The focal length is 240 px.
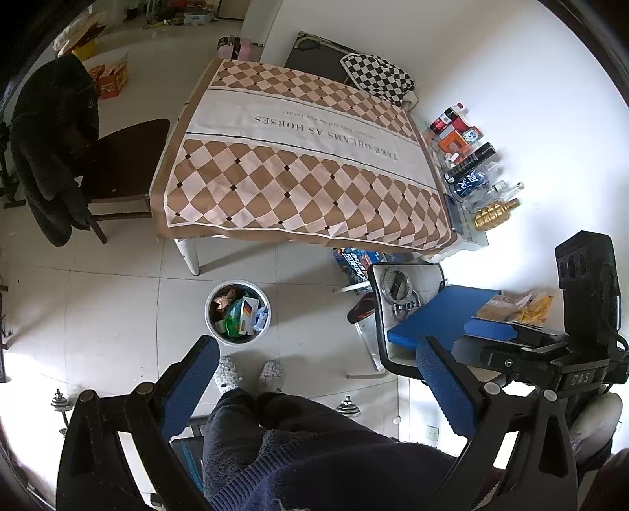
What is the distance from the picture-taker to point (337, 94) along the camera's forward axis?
0.72 m

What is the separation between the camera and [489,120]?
0.72 meters

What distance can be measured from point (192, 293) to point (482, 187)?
4.307 feet

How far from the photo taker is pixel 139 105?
1.10m

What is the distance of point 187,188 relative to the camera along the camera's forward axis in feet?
1.37

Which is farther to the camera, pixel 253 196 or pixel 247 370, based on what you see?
pixel 247 370

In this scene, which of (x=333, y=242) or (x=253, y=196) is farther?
(x=333, y=242)

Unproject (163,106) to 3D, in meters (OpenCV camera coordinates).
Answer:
(-1.092, -1.165, 1.180)

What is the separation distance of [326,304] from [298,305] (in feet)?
0.51

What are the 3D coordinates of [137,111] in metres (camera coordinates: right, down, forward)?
(-1.275, -1.127, 1.087)

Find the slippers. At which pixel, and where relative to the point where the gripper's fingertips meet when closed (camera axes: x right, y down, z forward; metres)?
[228, 372], offset (-0.366, 0.406, 0.774)

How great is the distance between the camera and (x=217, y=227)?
0.51 m

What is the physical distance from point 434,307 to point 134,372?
52.58 inches

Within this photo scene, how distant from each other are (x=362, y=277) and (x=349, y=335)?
32.5 cm

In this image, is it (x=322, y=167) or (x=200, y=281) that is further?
(x=200, y=281)

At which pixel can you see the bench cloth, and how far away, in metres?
(299, 157), 0.546 metres

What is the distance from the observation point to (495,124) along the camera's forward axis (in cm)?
69.2

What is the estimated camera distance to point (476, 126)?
79.2cm

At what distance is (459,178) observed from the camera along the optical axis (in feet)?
2.47

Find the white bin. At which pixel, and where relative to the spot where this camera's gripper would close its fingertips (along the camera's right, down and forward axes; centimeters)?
[238, 313], offset (-28.3, 13.2, 71.5)
